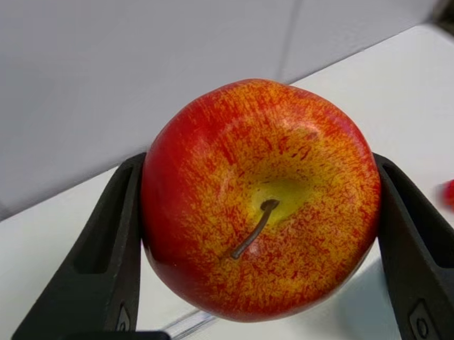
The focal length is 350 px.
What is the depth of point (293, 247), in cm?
9.1
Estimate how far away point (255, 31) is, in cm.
43.8
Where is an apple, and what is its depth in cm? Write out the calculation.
Pixel: (260, 187)
Opposite edges: (250, 321), (270, 80)
Size in the image = √((270 − 250)² + (321 − 80)²) = 242 px
Physical size ≈ 6.7 cm
Distance = focal length × physical size / size in the image = 350 × 6.7 / 242 = 9.7 cm
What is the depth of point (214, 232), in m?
0.087
